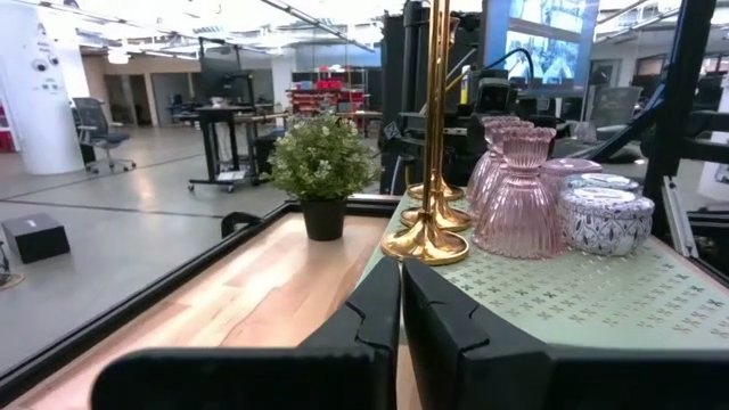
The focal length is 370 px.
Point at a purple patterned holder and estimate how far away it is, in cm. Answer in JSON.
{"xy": [517, 232], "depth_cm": 28.3}
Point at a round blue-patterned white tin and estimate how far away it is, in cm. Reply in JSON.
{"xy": [606, 215], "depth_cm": 26.7}
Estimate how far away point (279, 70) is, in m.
4.613
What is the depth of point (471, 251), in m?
0.294
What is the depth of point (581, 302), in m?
0.217
